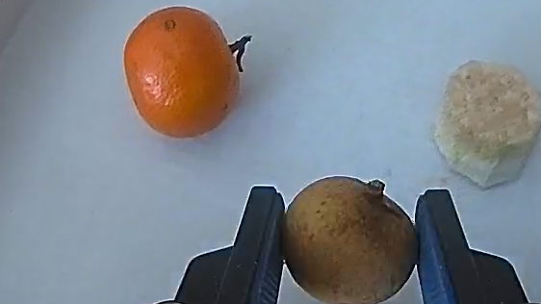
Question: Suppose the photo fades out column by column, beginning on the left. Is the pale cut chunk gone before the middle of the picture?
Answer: No

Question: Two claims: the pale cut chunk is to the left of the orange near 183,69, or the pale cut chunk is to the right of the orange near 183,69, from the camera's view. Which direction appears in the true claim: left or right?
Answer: Right

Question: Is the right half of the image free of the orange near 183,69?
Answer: Yes

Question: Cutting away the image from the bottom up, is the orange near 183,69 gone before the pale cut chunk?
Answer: No

